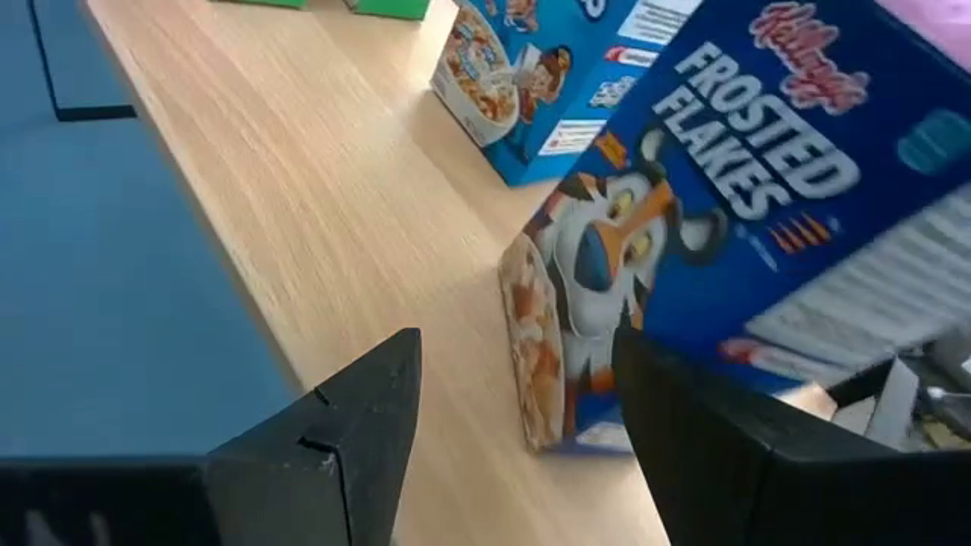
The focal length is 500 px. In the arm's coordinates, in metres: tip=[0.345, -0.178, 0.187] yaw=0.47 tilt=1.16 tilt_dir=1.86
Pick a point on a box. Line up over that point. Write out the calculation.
Box: at (543, 59)
Going straight down, the gripper lands at: (465, 431)
Error right in the picture ≈ 0.005 m
Error up in the picture ≈ 0.122 m
Picture right, in the arm's axes = (cos(yaw), sin(yaw)) = (cos(0.47), sin(0.47)) = (0.892, 0.453)
Picture up, in the arm's axes = (-sin(yaw), cos(yaw)) = (-0.453, 0.892)
Move = error right × picture right + error up × picture up = 0.005 × (0.892, 0.453) + 0.122 × (-0.453, 0.892) = (-0.051, 0.111) m
New position = tip + move = (0.345, -0.178) + (-0.051, 0.111) = (0.294, -0.067) m
Distance to move = √((-0.051)² + 0.111²) = 0.122 m
Already lined up (within 0.02 m)? 0.122 ≥ 0.02, so no
